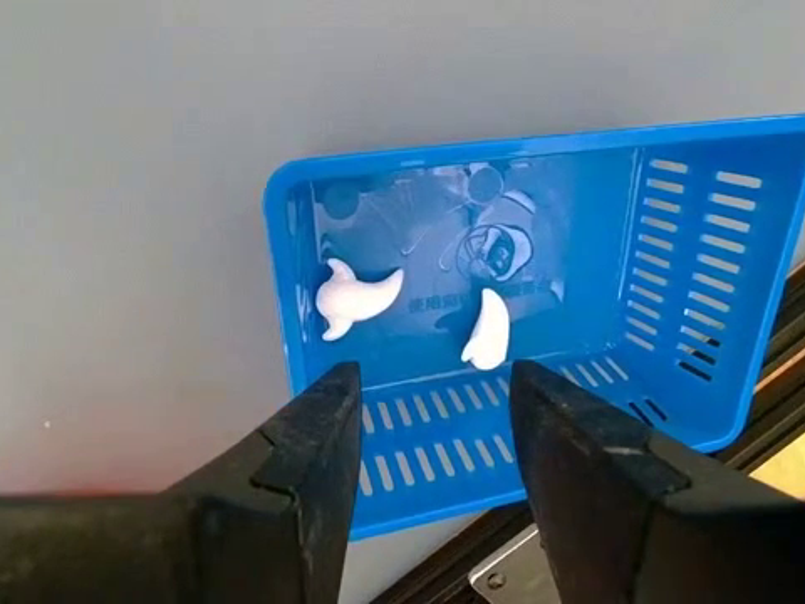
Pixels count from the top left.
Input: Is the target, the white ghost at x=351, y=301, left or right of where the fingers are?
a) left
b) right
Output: a
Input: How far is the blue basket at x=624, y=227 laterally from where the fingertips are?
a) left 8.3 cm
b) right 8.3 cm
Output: b
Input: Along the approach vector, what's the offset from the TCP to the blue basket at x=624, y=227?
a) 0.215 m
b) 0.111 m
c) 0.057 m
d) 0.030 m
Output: b
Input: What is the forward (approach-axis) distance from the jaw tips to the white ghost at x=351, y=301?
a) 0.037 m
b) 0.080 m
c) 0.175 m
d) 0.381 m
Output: b
